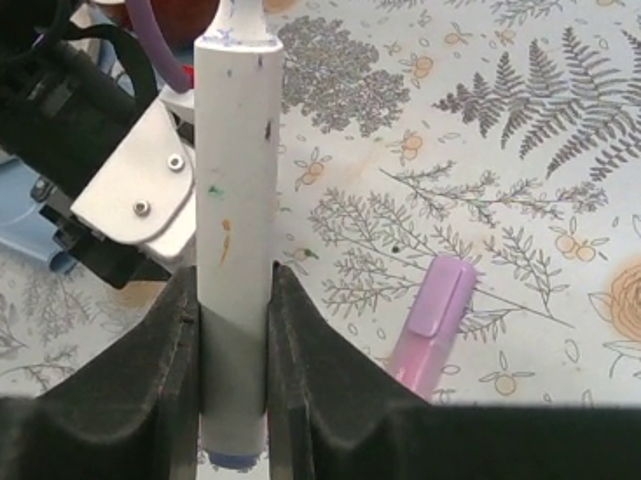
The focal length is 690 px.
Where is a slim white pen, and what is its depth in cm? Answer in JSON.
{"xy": [236, 51], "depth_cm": 9.5}
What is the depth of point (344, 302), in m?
0.371
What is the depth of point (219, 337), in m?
0.120
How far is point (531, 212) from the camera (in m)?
0.352
